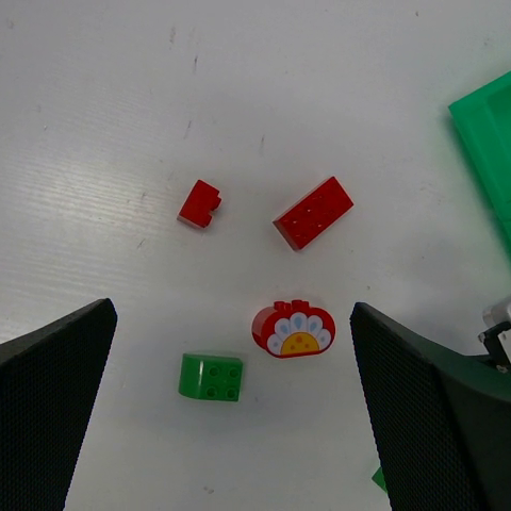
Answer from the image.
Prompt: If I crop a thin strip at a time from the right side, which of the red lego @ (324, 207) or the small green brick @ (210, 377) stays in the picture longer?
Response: the small green brick

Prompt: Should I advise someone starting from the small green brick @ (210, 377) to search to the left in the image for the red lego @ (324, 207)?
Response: no

